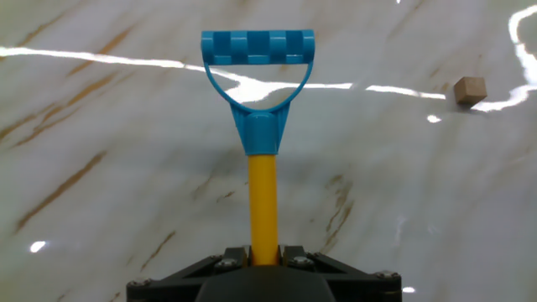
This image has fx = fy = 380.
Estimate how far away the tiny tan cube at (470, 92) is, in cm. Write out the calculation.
Real size: about 2.5 cm
Opposite edges: (470, 77), (470, 104)
Size in the image = 104 - 77 = 27 px
Depth = focal length * real size / size in the image = 380 * 2.5 / 27 = 35.2 cm
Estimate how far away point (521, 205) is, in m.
0.334
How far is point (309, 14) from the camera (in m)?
0.384
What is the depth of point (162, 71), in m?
0.355
